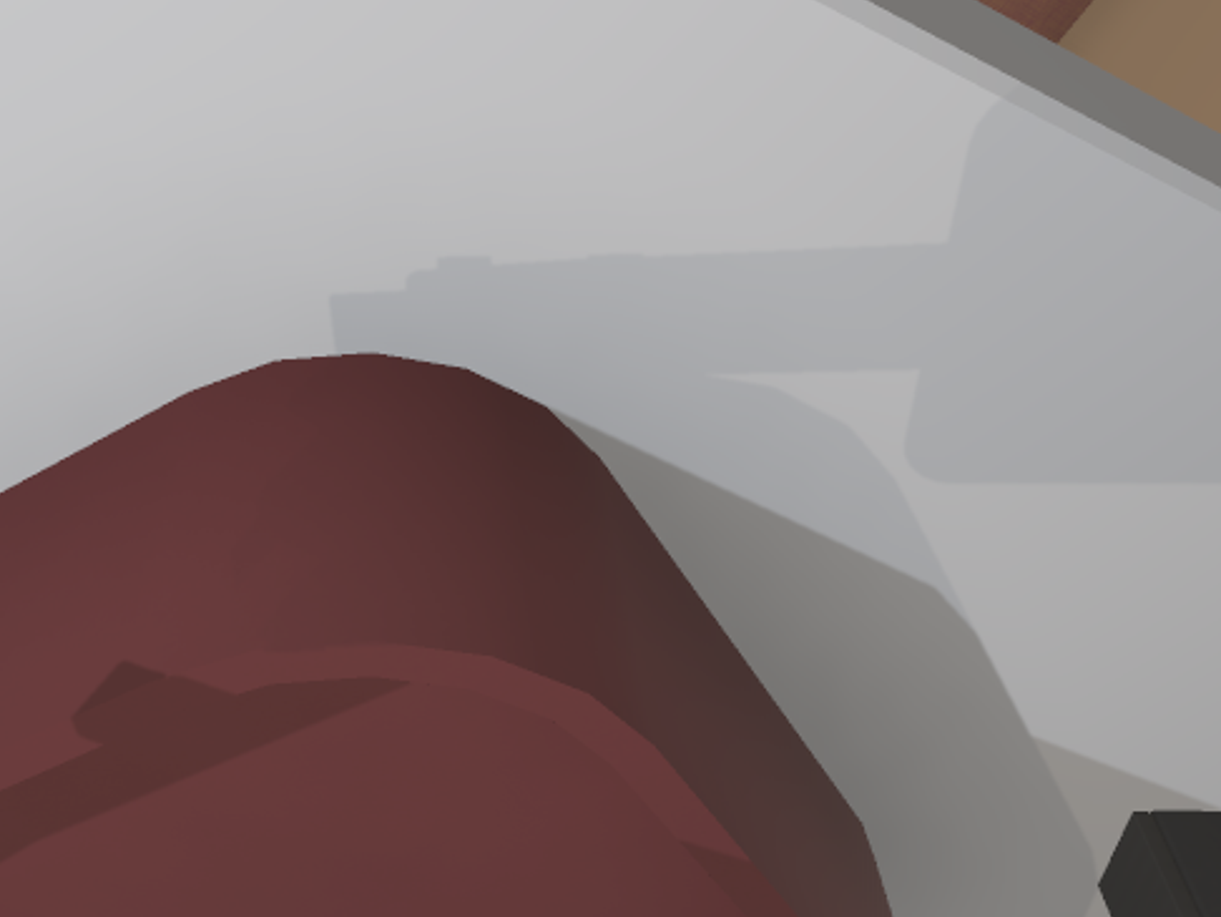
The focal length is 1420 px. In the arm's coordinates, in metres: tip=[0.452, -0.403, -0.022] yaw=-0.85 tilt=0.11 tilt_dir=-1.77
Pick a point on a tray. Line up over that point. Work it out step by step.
Tray: at (287, 807)
Spot straight below the gripper: (419, 293)
Error right in the picture ≈ -0.023 m
Error up in the picture ≈ -0.104 m
Picture right, in the arm's axes = (cos(yaw), sin(yaw)) = (cos(-0.85), sin(-0.85)) = (0.660, -0.751)
Picture up, in the arm's axes = (-sin(yaw), cos(yaw)) = (0.751, 0.660)
Move = error right * picture right + error up * picture up = -0.023 * (0.660, -0.751) + (-0.104) * (0.751, 0.660) = (-0.093, -0.051) m
Goal = tip + move = (0.452, -0.403) + (-0.093, -0.051) = (0.359, -0.454) m
Length of the move = sqrt((-0.093)^2 + (-0.051)^2) = 0.106 m
Lined up before moving (within 0.02 m)? 0.106 >= 0.02, so no
